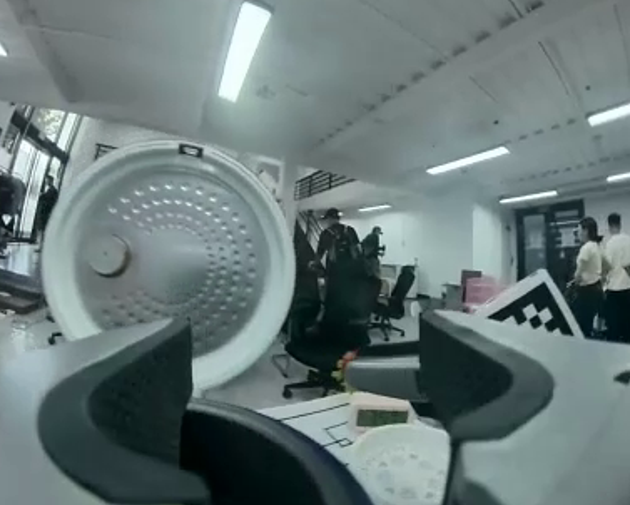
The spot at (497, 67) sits 157 cm from the camera.
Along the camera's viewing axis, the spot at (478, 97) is 206 cm out.
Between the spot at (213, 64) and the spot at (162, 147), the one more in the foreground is the spot at (162, 147).
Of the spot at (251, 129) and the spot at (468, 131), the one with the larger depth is the spot at (251, 129).
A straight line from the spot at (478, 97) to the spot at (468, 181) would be 293 cm long.
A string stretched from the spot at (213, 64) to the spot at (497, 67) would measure 265 cm.
